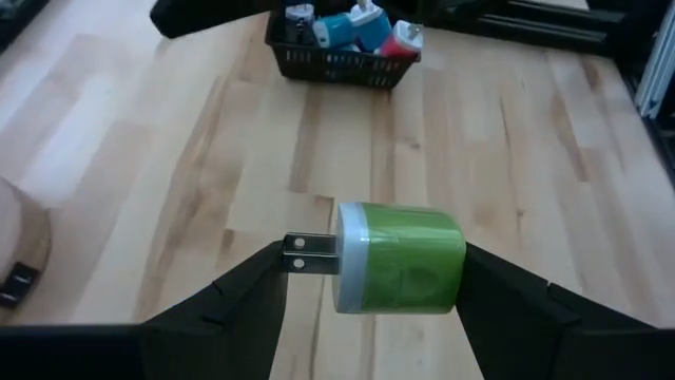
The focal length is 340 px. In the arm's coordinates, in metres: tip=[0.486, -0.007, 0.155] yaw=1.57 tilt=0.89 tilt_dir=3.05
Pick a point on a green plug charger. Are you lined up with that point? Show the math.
Green plug charger: at (406, 262)
Where the gripper would land if lowered vertically: (372, 252)
Error right in the image ≈ 0.004 m
Error up in the image ≈ -0.010 m
Image right, in the arm's axes = (cos(yaw), sin(yaw)) = (cos(1.57), sin(1.57)) = (0.001, 1.000)
Image up, in the arm's axes = (-sin(yaw), cos(yaw)) = (-1.000, 0.001)
Move = error right * image right + error up * image up = 0.004 * (0.001, 1.000) + (-0.010) * (-1.000, 0.001) = (0.010, 0.004) m
New position = tip + move = (0.486, -0.007) + (0.010, 0.004) = (0.496, -0.003) m
Length of the move = sqrt(0.010^2 + 0.004^2) = 0.011 m
Lined up (within 0.02 m)? 0.011 < 0.02, so yes
